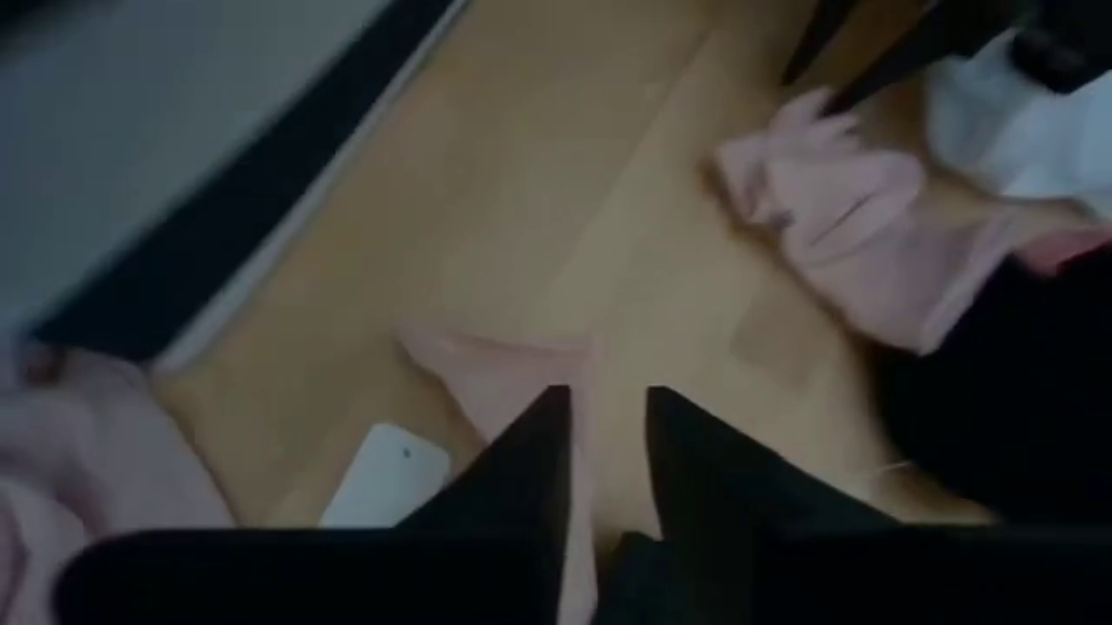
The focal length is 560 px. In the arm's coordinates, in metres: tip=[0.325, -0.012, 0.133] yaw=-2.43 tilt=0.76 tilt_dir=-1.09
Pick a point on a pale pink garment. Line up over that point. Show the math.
Pale pink garment: at (496, 374)
Where the gripper would land: (516, 484)
Error right in the image ≈ -0.010 m
Error up in the image ≈ 0.047 m
Image right, in the arm's axes = (cos(yaw), sin(yaw)) = (cos(-2.43), sin(-2.43)) = (-0.757, -0.653)
Image up, in the arm's axes = (-sin(yaw), cos(yaw)) = (0.653, -0.757)
Move = error right × image right + error up × image up = -0.010 × (-0.757, -0.653) + 0.047 × (0.653, -0.757) = (0.038, -0.029) m
New position = tip + move = (0.325, -0.012) + (0.038, -0.029) = (0.363, -0.041) m
Length of the move = √(0.038² + (-0.029)²) = 0.048 m
Lined up already (within 0.02 m)? 0.048 ≥ 0.02, so no
